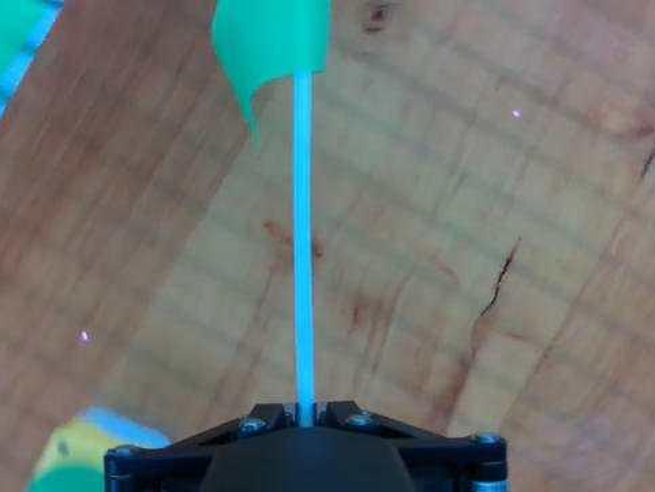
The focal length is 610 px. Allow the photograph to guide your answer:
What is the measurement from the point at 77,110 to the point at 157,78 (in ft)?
0.209

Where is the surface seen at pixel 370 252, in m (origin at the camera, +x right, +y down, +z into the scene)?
(0.032, 0.005, 0.464)

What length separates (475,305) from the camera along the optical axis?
46.9 cm

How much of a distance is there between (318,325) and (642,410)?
254mm

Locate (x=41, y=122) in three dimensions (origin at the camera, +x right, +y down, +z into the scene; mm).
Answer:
(-211, -91, 452)

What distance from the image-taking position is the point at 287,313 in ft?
1.514

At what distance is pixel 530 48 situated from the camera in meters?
0.470

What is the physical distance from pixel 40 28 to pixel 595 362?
1.585 ft

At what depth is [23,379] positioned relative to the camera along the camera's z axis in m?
0.452

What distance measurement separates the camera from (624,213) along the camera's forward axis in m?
0.474

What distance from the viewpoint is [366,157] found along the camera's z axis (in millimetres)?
463

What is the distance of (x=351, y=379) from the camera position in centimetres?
46.4

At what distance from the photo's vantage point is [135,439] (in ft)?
1.439

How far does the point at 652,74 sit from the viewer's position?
475 millimetres

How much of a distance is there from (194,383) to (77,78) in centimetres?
24.1

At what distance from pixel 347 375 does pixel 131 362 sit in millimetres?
162

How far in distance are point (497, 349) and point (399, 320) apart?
77 mm

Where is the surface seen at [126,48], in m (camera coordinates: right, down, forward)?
(-0.149, -0.145, 0.454)
